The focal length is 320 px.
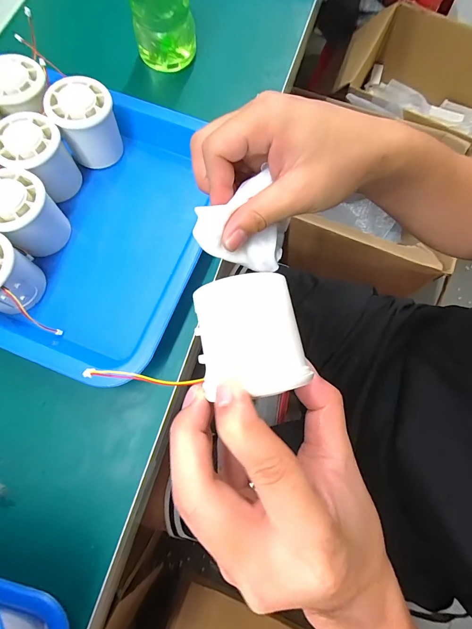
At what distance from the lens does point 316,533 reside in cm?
12.2

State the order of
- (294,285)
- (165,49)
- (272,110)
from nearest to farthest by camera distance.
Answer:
(272,110) < (165,49) < (294,285)

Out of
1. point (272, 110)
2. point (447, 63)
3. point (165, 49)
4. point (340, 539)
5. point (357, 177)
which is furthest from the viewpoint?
point (447, 63)

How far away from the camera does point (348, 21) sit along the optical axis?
3.299 feet

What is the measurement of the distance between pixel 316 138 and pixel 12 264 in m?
0.24

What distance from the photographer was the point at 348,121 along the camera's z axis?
186mm

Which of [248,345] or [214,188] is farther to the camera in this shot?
[214,188]

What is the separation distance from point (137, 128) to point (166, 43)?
113 millimetres

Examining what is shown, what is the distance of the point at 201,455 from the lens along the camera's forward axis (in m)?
0.13

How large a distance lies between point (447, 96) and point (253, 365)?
4.161ft

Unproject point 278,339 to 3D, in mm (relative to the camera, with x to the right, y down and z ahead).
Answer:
(21, 12, 154)

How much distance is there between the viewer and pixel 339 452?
0.16 meters

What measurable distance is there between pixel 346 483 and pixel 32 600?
221 mm

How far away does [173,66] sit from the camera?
37.1 centimetres

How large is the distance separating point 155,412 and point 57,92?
0.965 feet

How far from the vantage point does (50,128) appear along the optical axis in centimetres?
27.4

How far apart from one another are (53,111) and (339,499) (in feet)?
1.18

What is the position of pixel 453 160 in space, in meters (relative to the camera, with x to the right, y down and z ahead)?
(0.158, -0.112, 0.230)

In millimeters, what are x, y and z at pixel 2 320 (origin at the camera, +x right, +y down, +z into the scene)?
(-192, 5, 260)

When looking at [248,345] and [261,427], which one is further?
[248,345]

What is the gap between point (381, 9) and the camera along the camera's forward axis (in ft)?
3.09

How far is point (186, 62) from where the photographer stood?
0.37m

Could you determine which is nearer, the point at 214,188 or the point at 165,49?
the point at 214,188
